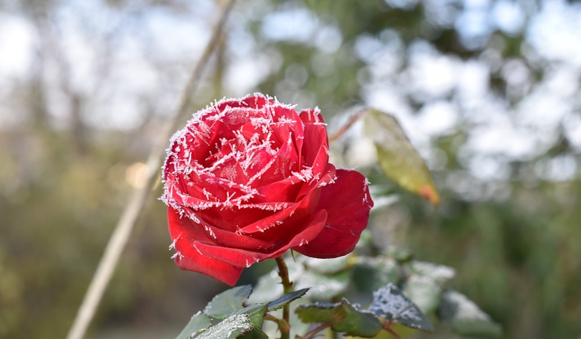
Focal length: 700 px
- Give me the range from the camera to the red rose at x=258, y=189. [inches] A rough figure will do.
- 10 inches
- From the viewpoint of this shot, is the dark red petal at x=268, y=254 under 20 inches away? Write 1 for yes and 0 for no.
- 1
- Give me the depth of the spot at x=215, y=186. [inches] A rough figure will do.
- 10 inches
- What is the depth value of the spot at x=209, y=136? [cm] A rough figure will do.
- 28 centimeters
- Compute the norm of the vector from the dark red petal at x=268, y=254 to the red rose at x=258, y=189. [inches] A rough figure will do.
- 1 inch
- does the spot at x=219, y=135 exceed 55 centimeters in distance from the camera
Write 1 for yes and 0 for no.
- 0
